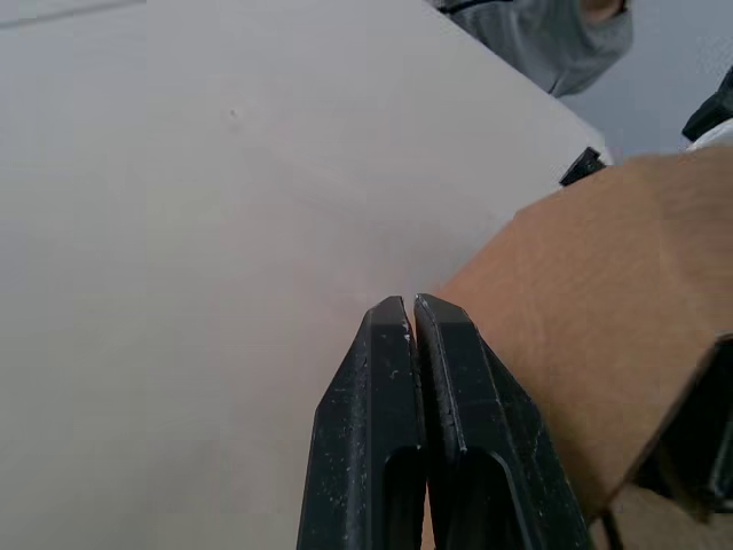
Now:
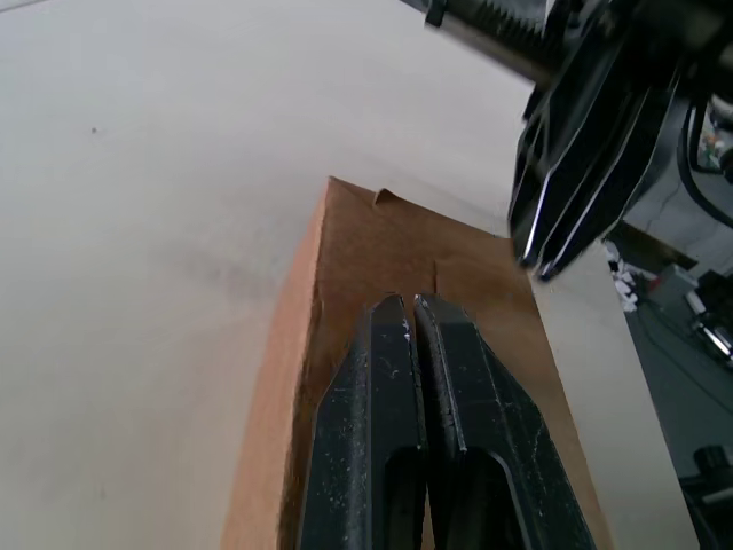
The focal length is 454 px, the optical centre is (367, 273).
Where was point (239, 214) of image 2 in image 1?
[369, 224]
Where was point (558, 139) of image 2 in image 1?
moved
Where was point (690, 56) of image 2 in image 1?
out of view
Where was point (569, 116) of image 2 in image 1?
moved
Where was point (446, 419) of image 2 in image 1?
on the gripper
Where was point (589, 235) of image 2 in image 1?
moved
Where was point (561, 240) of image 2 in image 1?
moved
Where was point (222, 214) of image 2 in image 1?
[355, 222]
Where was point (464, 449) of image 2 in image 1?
on the gripper
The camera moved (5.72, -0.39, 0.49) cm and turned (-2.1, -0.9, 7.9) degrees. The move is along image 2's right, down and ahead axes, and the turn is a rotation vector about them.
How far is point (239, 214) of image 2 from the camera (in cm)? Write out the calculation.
Same point in image 1: (369, 224)
Lens distortion: small
Without the rotation = (369, 224) rotated by (2.1, 0.9, -7.9) degrees = (368, 207)
Shift in x = 368 - 239 = 129 px
Pixels from centre = 368 - 367 = 1 px
Depth = (focal length * move right - pixels from centre * move ahead) / shift = (454 * 5.72 - 1 * 0.49) / 129 = (2596.88 - 0.49) / 129 = 2596.39 / 129 = 20.1 cm
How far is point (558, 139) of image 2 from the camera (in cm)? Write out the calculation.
Same point in image 1: it moved, so can't triangulate
Depth by eye ≈ 11.0 cm
